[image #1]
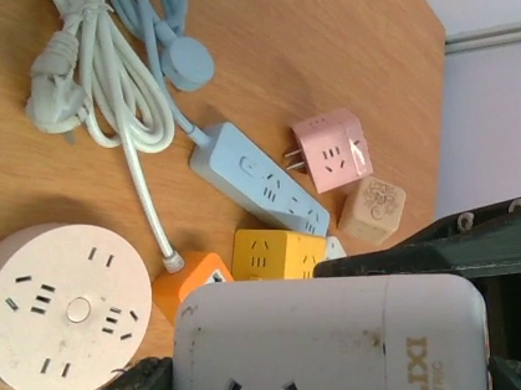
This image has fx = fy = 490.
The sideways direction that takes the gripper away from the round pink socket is right.
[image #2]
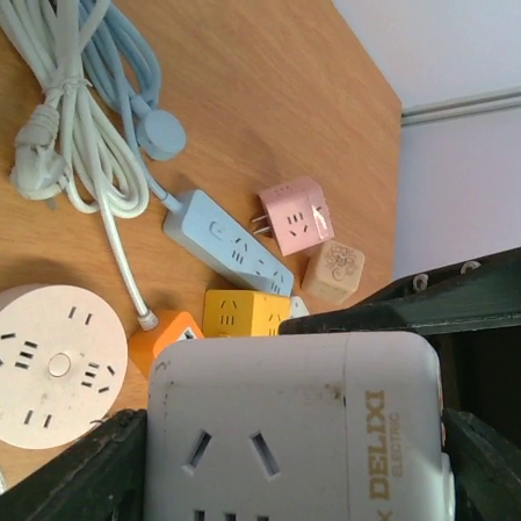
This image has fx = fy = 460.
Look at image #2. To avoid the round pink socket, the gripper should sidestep right.
